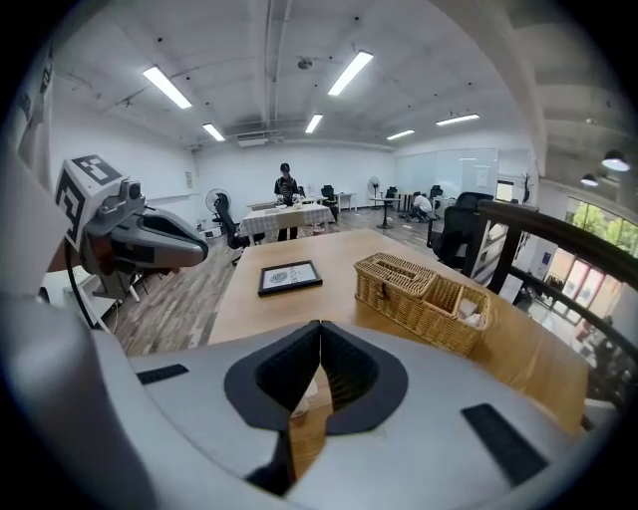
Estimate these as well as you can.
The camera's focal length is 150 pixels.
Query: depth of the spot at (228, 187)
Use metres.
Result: 4.771 metres
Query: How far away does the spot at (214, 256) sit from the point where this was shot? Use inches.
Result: 112.4 inches
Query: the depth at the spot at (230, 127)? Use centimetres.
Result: 356.5 centimetres
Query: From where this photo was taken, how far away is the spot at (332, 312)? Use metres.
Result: 0.372 metres
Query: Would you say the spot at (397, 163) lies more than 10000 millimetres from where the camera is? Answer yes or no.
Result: No
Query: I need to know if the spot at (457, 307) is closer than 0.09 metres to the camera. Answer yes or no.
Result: No
